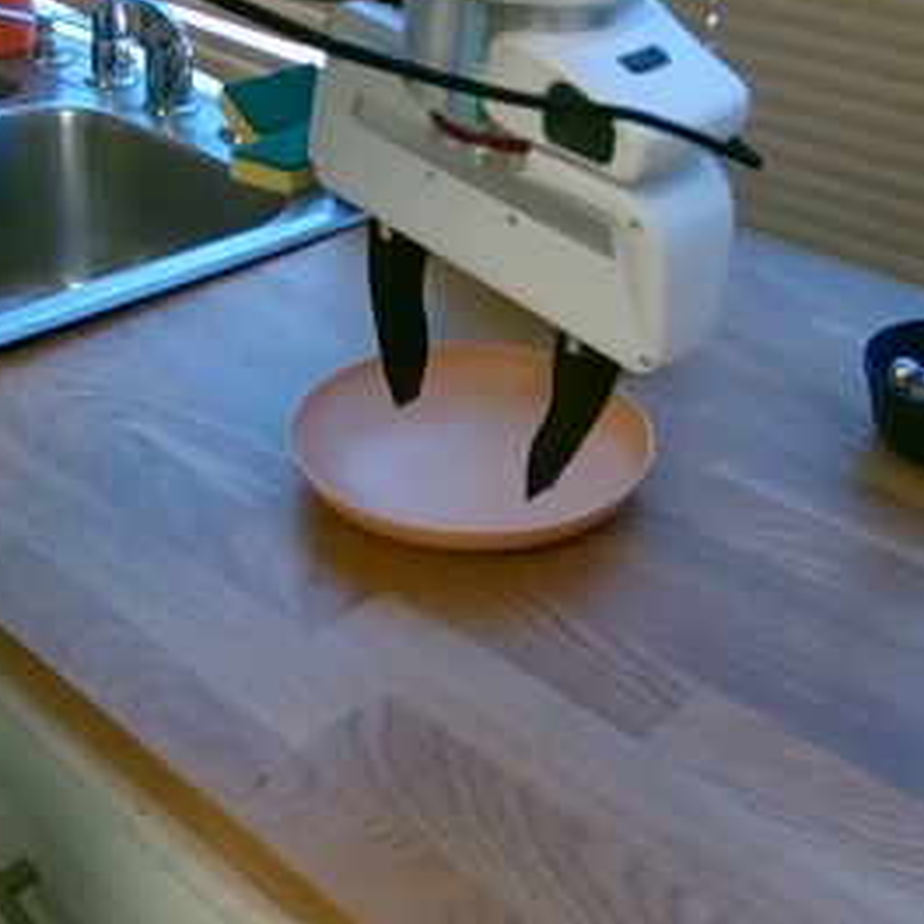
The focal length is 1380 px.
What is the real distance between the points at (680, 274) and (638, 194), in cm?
3.3
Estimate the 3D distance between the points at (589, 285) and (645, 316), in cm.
2.7
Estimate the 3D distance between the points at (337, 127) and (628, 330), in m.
0.163
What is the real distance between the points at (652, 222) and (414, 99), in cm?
12.4
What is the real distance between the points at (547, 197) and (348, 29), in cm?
12.0
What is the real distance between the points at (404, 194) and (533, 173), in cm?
7.3
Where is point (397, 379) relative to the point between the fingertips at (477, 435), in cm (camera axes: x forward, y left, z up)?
1.0, 3.7, 2.6
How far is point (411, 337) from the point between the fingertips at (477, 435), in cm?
5.4
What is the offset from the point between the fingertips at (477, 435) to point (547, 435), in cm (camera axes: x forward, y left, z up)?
-5.2, -2.6, -0.1
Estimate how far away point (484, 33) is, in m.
0.471
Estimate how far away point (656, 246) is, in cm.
47.7
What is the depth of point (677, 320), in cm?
49.2
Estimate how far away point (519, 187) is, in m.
0.525
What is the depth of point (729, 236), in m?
0.494
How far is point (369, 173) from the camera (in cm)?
58.2
